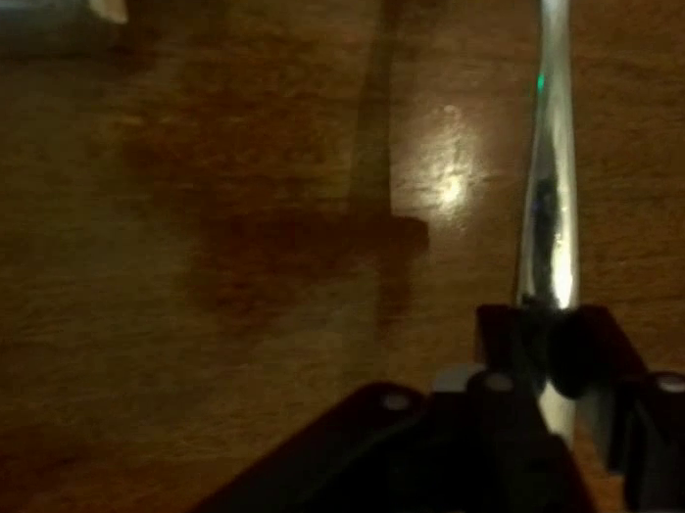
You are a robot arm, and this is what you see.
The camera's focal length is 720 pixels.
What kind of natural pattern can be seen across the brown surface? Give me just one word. Woodgrain
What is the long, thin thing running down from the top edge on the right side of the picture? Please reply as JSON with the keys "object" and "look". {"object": "utensil handle", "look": "shiny, silver metal"}
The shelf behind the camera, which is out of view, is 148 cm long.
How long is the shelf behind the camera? The shelf behind the camera is 148 cm long.
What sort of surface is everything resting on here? It is a brown, slightly glossy wooden surface, like a tabletop.
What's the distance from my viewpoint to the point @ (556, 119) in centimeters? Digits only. 16.5
